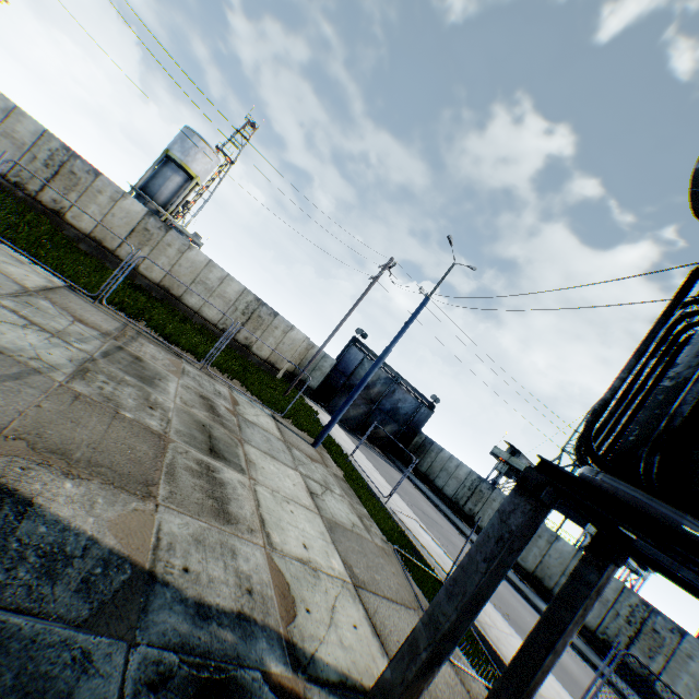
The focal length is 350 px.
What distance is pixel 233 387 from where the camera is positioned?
1319 cm

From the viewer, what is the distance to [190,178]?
111 feet

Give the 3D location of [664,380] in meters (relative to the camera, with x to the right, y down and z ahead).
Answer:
(3.12, 0.31, 3.46)

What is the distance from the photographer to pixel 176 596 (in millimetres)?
3789

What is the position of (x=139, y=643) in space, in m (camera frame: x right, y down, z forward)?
(-1.87, 2.62, 3.12)

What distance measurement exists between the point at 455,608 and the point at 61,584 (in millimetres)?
3772

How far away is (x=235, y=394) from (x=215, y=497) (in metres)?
7.26

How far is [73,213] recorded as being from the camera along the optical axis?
16906 millimetres

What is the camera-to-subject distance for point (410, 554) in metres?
10.9

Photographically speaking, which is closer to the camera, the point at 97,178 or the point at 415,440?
the point at 97,178

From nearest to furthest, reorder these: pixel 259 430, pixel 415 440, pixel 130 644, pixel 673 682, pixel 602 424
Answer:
1. pixel 130 644
2. pixel 602 424
3. pixel 259 430
4. pixel 673 682
5. pixel 415 440

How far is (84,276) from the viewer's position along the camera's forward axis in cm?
1227

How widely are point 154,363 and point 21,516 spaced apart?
23.1 ft

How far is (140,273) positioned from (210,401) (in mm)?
12082

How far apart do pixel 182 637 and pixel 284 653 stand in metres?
1.33

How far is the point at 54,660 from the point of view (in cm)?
261

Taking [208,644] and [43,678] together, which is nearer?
[43,678]

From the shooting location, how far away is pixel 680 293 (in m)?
3.52

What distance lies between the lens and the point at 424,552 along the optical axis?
1178 centimetres

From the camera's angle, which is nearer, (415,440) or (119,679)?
(119,679)

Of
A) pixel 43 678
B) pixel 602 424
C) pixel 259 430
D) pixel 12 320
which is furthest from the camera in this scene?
pixel 259 430

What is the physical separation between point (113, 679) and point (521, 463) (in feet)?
122

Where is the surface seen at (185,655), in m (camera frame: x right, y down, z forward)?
(-1.55, 2.89, 3.30)
